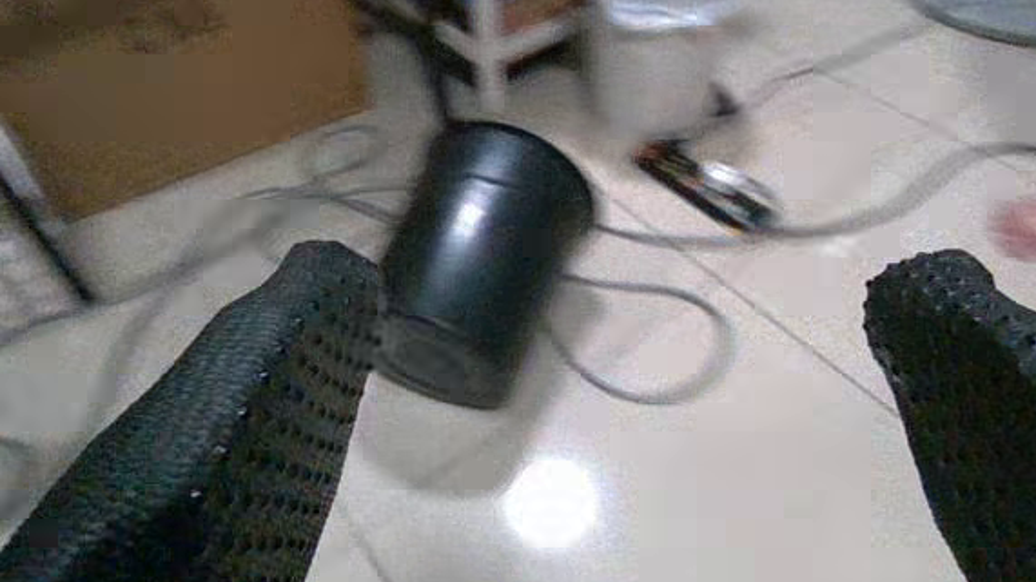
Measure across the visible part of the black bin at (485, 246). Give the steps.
Physical size ≈ 31.2 cm
Edge pixels: (424, 391), (533, 134)
Size in the image = sqrt((533 - 424)^2 + (391 - 134)^2) = 279 px
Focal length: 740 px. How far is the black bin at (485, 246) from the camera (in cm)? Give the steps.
Depth = focal length * physical size / size in the image = 740 * 31.2 / 279 = 82.8 cm
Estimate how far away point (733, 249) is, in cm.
102.3
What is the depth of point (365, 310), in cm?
9.4
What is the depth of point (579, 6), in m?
1.300
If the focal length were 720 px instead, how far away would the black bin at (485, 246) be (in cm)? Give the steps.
Depth = focal length * physical size / size in the image = 720 * 31.2 / 279 = 80.5 cm
